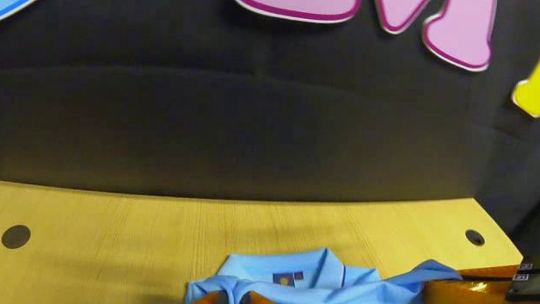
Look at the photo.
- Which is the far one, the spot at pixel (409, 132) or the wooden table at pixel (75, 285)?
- the spot at pixel (409, 132)
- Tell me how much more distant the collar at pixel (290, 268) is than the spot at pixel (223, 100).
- 7.6 cm
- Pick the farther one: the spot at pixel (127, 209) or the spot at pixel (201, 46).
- the spot at pixel (127, 209)
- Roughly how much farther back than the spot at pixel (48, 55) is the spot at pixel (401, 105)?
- 10.9 cm
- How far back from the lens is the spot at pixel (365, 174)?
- 36.7 cm
